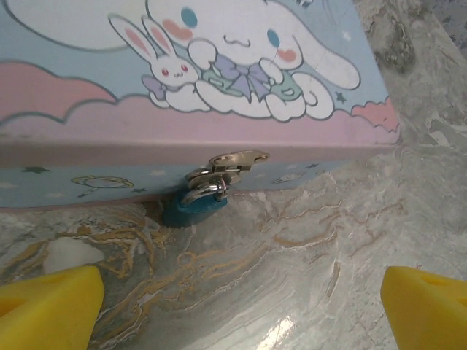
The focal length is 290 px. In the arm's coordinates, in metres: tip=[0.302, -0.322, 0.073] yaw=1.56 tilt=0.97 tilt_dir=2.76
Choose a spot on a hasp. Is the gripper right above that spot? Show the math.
Hasp: pixel (230, 162)
Spot straight below the gripper: (187, 290)
Gap right in the image ≈ -0.008 m (measured in the arm's xy plane; from this camera angle, the point appears right of the landing spot)
Gap up in the image ≈ 0.039 m
Image right, in the arm's axes = (cos(yaw), sin(yaw)) = (cos(1.56), sin(1.56)) = (0.011, 1.000)
Image up, in the arm's axes = (-sin(yaw), cos(yaw)) = (-1.000, 0.011)
Move = gap right × image right + gap up × image up = -0.008 × (0.011, 1.000) + 0.039 × (-1.000, 0.011) = (-0.039, -0.008) m
New position = tip + move = (0.302, -0.322) + (-0.039, -0.008) = (0.263, -0.330) m
Length of the move = √((-0.039)² + (-0.008)²) = 0.040 m
Lined up (within 0.02 m)? 0.040 ≥ 0.02, so no
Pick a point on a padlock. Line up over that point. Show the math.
Padlock: pixel (190, 208)
Spot straight below the gripper: (187, 290)
Gap right in the image ≈ -0.010 m
Gap up in the image ≈ 0.032 m
Image right, in the arm's axes = (cos(yaw), sin(yaw)) = (cos(1.56), sin(1.56)) = (0.011, 1.000)
Image up, in the arm's axes = (-sin(yaw), cos(yaw)) = (-1.000, 0.011)
Move = gap right × image right + gap up × image up = -0.010 × (0.011, 1.000) + 0.032 × (-1.000, 0.011) = (-0.032, -0.010) m
New position = tip + move = (0.302, -0.322) + (-0.032, -0.010) = (0.270, -0.332) m
Length of the move = √((-0.032)² + (-0.010)²) = 0.034 m
Lined up to begin with (within 0.02 m)? 0.034 ≥ 0.02, so no
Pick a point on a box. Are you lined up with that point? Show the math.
Box: pixel (182, 95)
Spot straight below the gripper: (187, 290)
Gap right in the image ≈ -0.031 m
Gap up in the image ≈ 0.049 m
Image right, in the arm's axes = (cos(yaw), sin(yaw)) = (cos(1.56), sin(1.56)) = (0.011, 1.000)
Image up, in the arm's axes = (-sin(yaw), cos(yaw)) = (-1.000, 0.011)
Move = gap right × image right + gap up × image up = -0.031 × (0.011, 1.000) + 0.049 × (-1.000, 0.011) = (-0.049, -0.030) m
New position = tip + move = (0.302, -0.322) + (-0.049, -0.030) = (0.253, -0.352) m
Length of the move = √((-0.049)² + (-0.030)²) = 0.057 m
Lined up (within 0.02 m)? 0.057 ≥ 0.02, so no
